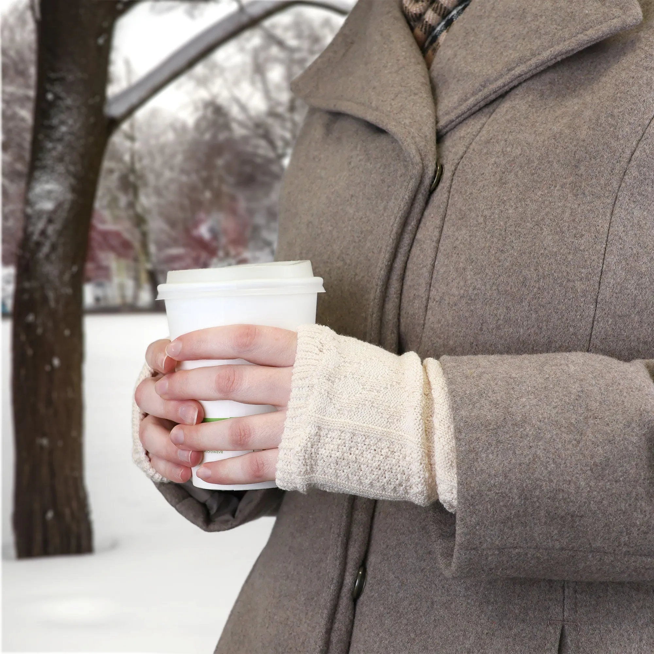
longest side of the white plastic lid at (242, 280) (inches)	3.6
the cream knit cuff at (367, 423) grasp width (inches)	3.6
